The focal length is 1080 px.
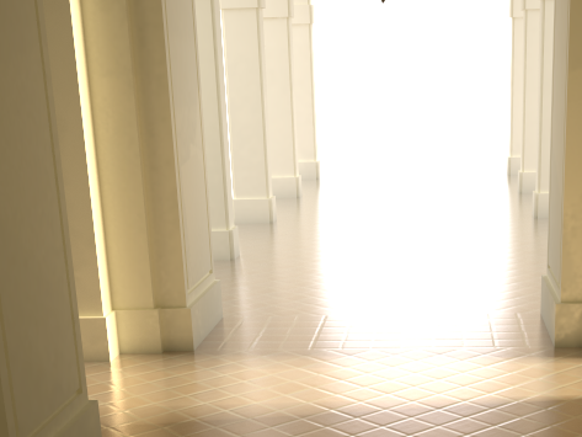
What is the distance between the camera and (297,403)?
8725mm

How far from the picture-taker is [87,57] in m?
10.3

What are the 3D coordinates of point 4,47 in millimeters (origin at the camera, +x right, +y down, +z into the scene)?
(-1616, -935, 6555)

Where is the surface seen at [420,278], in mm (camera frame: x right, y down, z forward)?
(1651, 762, 13842)

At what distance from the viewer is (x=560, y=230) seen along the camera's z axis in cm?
1023

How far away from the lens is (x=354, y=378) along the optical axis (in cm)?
937

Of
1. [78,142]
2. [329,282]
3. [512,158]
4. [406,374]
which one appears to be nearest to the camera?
[406,374]

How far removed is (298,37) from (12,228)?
2082 cm

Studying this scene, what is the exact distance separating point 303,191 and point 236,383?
15285 millimetres

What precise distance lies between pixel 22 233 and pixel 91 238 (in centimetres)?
363

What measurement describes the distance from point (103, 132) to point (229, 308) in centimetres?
296

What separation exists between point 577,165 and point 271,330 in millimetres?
3546

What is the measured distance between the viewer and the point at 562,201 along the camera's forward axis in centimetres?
1007

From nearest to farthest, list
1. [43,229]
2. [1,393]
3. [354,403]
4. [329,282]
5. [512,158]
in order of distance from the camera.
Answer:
[1,393], [43,229], [354,403], [329,282], [512,158]

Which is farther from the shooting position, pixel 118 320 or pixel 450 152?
pixel 450 152

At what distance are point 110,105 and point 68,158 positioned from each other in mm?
630

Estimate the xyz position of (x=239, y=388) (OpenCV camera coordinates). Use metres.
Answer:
(-0.45, 1.45, 9.23)

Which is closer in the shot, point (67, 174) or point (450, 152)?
point (67, 174)

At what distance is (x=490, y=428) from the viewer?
7.85 m

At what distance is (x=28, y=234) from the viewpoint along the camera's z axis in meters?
6.70

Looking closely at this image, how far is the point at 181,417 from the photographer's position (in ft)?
27.8

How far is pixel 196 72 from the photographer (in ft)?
37.8

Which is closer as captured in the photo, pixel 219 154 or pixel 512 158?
pixel 219 154
